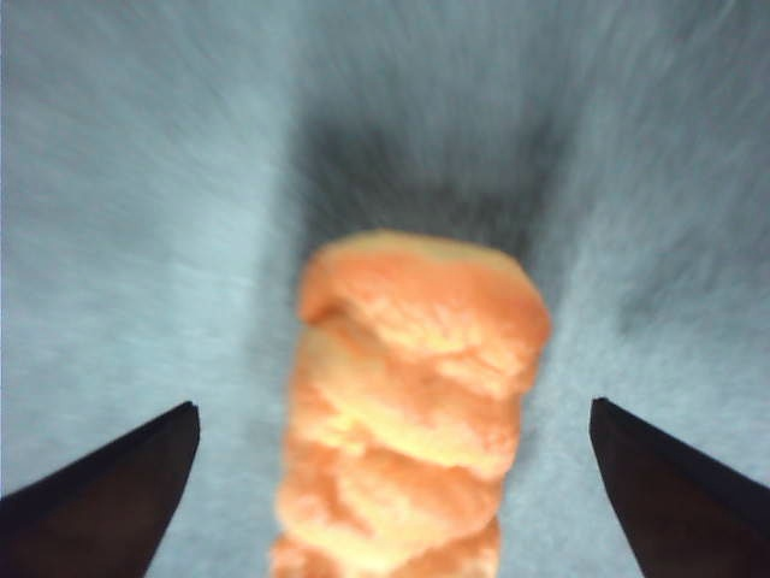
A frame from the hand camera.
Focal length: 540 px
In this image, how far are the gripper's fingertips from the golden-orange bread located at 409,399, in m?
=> Roughly 0.006 meters
